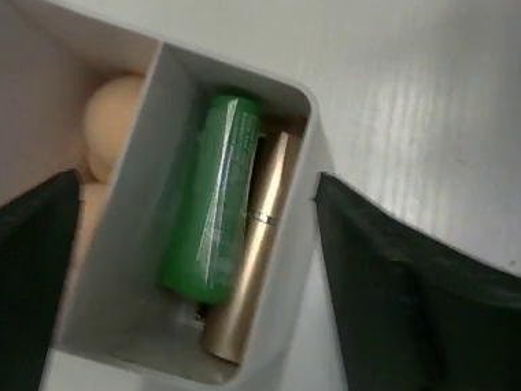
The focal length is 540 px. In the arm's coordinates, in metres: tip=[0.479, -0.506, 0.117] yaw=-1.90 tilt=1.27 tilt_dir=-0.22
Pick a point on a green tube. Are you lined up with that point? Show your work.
Green tube: at (203, 255)
Going straight down, the gripper lands at: (237, 211)
Gap right in the image ≈ -0.012 m
Gap up in the image ≈ -0.015 m
Image right, in the arm's axes = (cos(yaw), sin(yaw)) = (cos(-1.90), sin(-1.90)) = (-0.323, -0.946)
Image up, in the arm's axes = (-sin(yaw), cos(yaw)) = (0.946, -0.323)
Move = gap right × image right + gap up × image up = -0.012 × (-0.323, -0.946) + (-0.015) × (0.946, -0.323) = (-0.010, 0.016) m
New position = tip + move = (0.479, -0.506) + (-0.010, 0.016) = (0.469, -0.490) m
Distance to move = √((-0.010)² + 0.016²) = 0.019 m
Lined up (within 0.02 m)? 0.019 < 0.02, so yes
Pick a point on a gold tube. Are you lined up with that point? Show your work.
Gold tube: at (231, 320)
Going straight down, the gripper lands at: (237, 211)
Gap right in the image ≈ -0.005 m
Gap up in the image ≈ -0.035 m
Image right, in the arm's axes = (cos(yaw), sin(yaw)) = (cos(-1.90), sin(-1.90)) = (-0.323, -0.946)
Image up, in the arm's axes = (-sin(yaw), cos(yaw)) = (0.946, -0.323)
Move = gap right × image right + gap up × image up = -0.005 × (-0.323, -0.946) + (-0.035) × (0.946, -0.323) = (-0.031, 0.016) m
New position = tip + move = (0.479, -0.506) + (-0.031, 0.016) = (0.448, -0.490) m
Distance to move = √((-0.031)² + 0.016²) = 0.035 m
Lined up (within 0.02 m)? 0.035 ≥ 0.02, so no
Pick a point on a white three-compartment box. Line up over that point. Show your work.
White three-compartment box: at (2, 131)
Going straight down, the gripper lands at: (237, 211)
Gap right in the image ≈ -0.068 m
Gap up in the image ≈ 0.024 m
Image right, in the arm's axes = (cos(yaw), sin(yaw)) = (cos(-1.90), sin(-1.90)) = (-0.323, -0.946)
Image up, in the arm's axes = (-sin(yaw), cos(yaw)) = (0.946, -0.323)
Move = gap right × image right + gap up × image up = -0.068 × (-0.323, -0.946) + 0.024 × (0.946, -0.323) = (0.045, 0.057) m
New position = tip + move = (0.479, -0.506) + (0.045, 0.057) = (0.524, -0.449) m
Distance to move = √(0.045² + 0.057²) = 0.073 m
Lined up before moving (within 0.02 m)? 0.073 ≥ 0.02, so no
